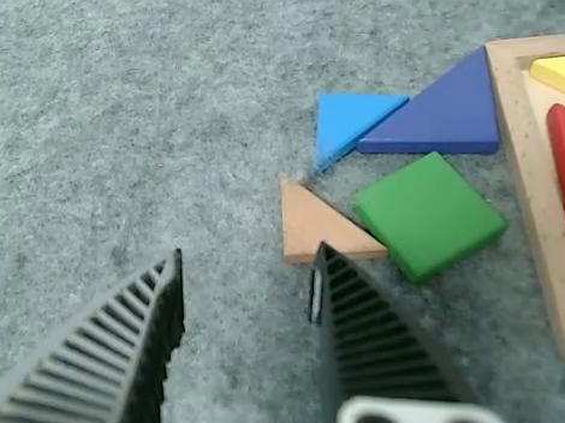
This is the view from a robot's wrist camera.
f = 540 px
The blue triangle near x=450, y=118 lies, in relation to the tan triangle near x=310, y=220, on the right side of it in the image.
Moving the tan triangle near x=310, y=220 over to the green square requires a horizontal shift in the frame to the right.
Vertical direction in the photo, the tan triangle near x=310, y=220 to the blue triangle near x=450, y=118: up.
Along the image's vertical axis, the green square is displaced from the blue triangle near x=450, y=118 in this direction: down.
